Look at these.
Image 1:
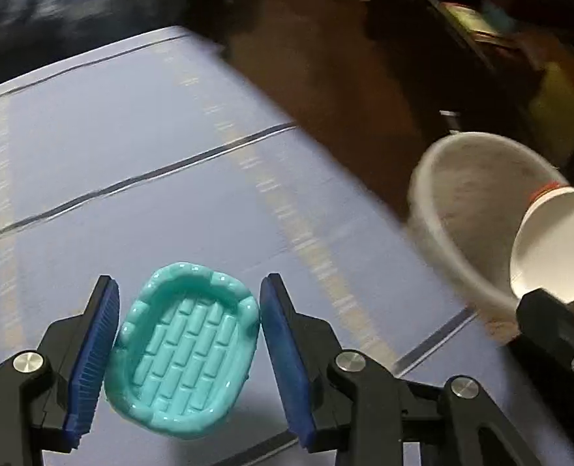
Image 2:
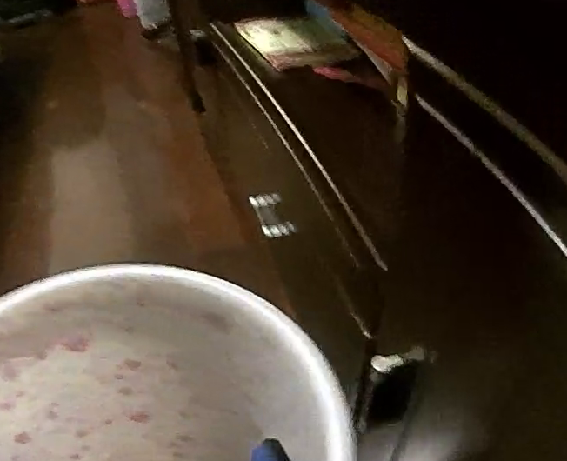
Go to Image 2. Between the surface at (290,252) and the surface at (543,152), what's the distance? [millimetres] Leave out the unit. 493
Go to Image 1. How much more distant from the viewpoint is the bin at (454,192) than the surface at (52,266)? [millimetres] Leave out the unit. 286
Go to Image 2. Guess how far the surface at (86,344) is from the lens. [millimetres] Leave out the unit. 292
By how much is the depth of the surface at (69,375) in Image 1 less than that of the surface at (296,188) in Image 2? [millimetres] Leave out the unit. 473
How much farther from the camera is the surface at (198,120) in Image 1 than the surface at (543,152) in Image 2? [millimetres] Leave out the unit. 90
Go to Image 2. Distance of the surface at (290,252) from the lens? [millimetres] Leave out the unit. 657
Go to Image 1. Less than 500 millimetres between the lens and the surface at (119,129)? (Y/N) Y
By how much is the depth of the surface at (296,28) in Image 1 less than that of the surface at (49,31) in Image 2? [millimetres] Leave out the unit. 800
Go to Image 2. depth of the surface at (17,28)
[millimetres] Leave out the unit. 2313
